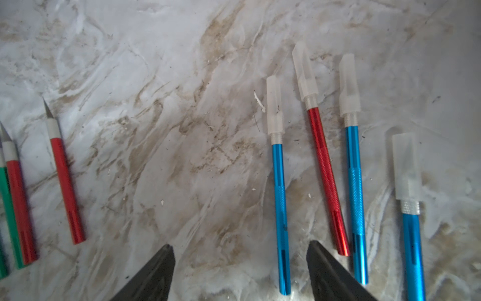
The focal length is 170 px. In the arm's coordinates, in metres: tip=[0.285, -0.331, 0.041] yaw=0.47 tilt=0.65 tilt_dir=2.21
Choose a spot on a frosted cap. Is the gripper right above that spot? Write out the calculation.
Frosted cap: at (306, 78)
Going straight down, the gripper lands at: (243, 236)
Error right in the image ≈ 0.049 m
Error up in the image ≈ 0.104 m
Image right, in the arm's axes = (cos(yaw), sin(yaw)) = (cos(0.47), sin(0.47)) = (0.892, 0.453)
Image up, in the arm's axes = (-sin(yaw), cos(yaw)) = (-0.453, 0.892)
Move = error right × image right + error up × image up = 0.049 × (0.892, 0.453) + 0.104 × (-0.453, 0.892) = (-0.003, 0.115) m
New position = tip + move = (0.285, -0.331) + (-0.003, 0.115) = (0.282, -0.216) m
Distance to move = √((-0.003)² + 0.115²) = 0.115 m
Lined up (within 0.02 m)? 0.115 ≥ 0.02, so no
